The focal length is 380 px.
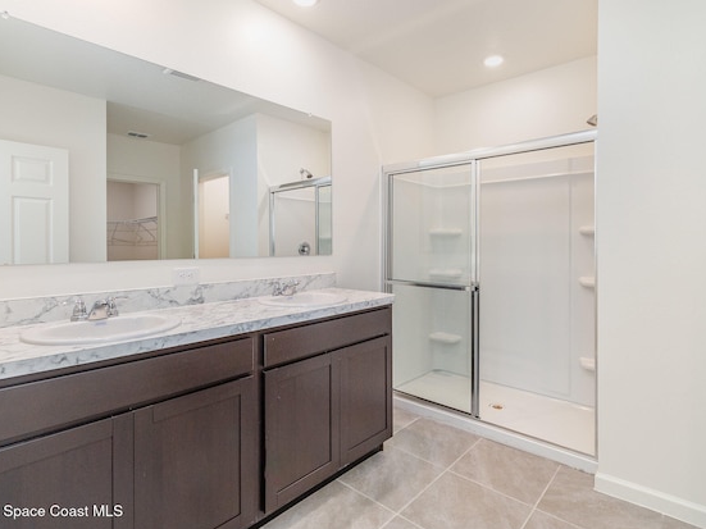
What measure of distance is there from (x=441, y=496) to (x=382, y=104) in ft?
8.76

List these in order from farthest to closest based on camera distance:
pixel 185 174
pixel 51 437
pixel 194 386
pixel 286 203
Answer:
pixel 286 203
pixel 185 174
pixel 194 386
pixel 51 437

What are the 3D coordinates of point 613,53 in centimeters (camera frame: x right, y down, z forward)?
(124, -101, 180)

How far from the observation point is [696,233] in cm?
160

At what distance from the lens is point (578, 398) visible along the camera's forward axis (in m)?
2.81

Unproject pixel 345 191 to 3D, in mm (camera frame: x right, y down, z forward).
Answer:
(-51, -517, 2722)

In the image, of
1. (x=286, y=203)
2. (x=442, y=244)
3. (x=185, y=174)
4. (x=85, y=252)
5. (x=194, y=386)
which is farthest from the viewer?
(x=442, y=244)

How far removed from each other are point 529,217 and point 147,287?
2.67 meters

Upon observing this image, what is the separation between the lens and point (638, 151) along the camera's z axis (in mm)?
1732

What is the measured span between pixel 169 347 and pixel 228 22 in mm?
1724

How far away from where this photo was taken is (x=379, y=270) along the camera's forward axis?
3013 mm

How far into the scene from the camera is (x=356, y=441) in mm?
1989

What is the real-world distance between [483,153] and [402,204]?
0.79m

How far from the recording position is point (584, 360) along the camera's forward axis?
273 cm

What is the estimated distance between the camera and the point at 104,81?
168 centimetres

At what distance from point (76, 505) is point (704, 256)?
243 cm

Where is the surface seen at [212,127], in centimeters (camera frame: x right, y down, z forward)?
(-74, -73, 206)

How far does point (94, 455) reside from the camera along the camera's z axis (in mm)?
1149

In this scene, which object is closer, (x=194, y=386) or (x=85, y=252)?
(x=194, y=386)

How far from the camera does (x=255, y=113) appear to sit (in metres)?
2.20

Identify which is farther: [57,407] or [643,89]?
[643,89]

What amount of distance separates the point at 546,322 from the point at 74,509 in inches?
116

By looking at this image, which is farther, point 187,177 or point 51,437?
point 187,177
